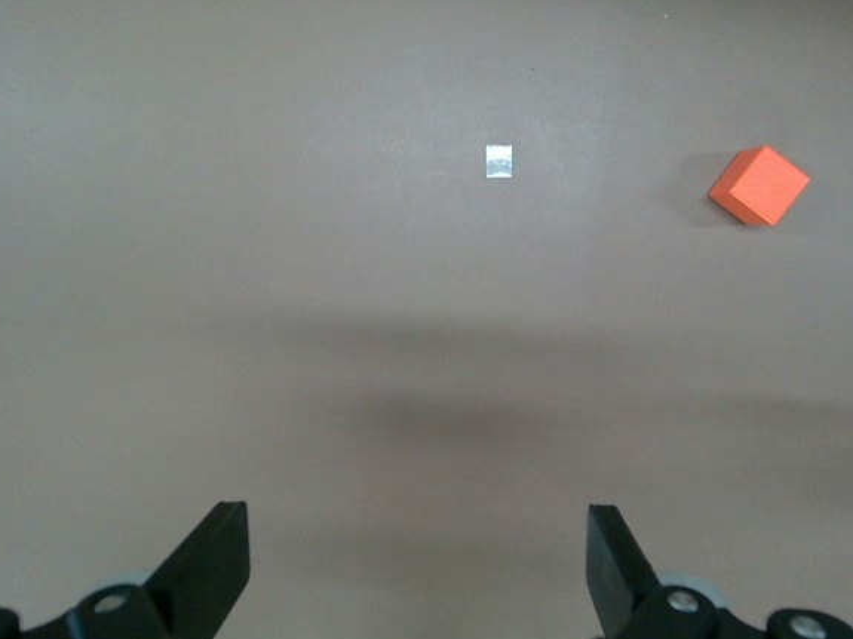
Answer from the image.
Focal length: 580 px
How wide do my fingers need to spread to hold the orange cube at (758, 186)? No need to be exact.
0.06 meters
